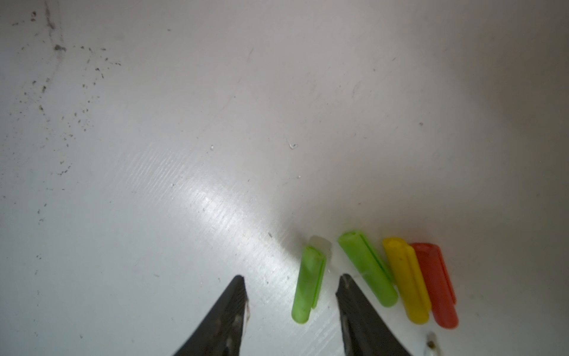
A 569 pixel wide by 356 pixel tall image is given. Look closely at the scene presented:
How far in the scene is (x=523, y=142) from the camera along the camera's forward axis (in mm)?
101

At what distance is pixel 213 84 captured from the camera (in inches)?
4.98

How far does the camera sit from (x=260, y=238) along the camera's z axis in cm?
12.8

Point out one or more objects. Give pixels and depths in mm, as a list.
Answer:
- lime green cap [309, 285]: 116 mm

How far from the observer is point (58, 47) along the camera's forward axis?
0.476 ft

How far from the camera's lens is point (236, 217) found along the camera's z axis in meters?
0.129

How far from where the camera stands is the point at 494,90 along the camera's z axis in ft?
0.333

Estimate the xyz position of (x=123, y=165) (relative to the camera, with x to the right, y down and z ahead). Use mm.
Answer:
(-120, -5, 142)

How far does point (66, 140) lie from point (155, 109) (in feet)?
0.263

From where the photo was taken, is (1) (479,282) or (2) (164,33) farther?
(2) (164,33)

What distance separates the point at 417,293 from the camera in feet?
0.339

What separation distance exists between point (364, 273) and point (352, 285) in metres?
0.033

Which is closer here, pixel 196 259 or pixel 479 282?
pixel 479 282

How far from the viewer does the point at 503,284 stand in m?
0.106

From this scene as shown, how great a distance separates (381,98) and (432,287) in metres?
0.097

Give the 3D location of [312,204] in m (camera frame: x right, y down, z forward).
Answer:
(0.013, 0.018, 0.121)

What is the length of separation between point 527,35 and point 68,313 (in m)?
0.346
